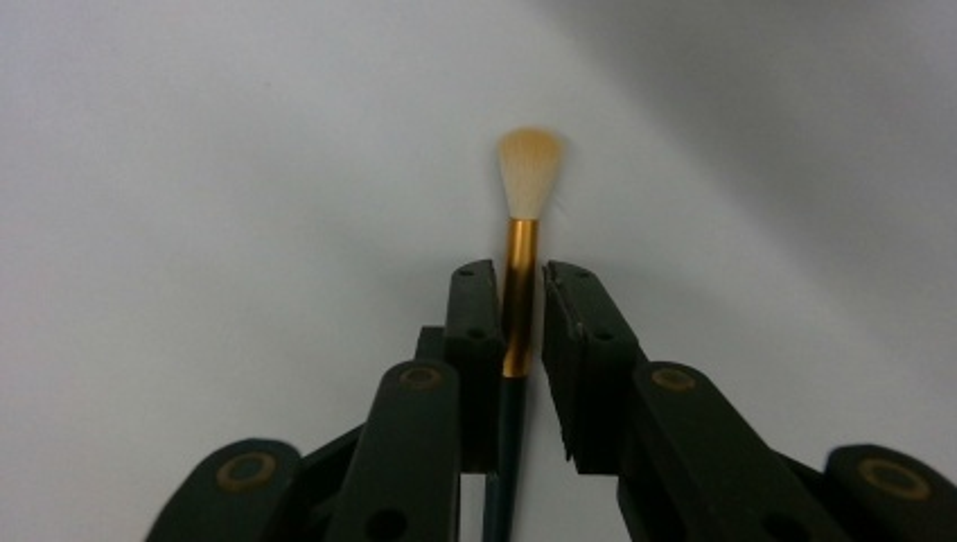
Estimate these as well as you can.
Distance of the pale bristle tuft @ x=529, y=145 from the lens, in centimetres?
Estimated at 9.9 centimetres.

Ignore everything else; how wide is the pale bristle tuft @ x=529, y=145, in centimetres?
Looks like 1.1 centimetres.

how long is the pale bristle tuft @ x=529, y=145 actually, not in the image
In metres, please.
About 0.018 metres.

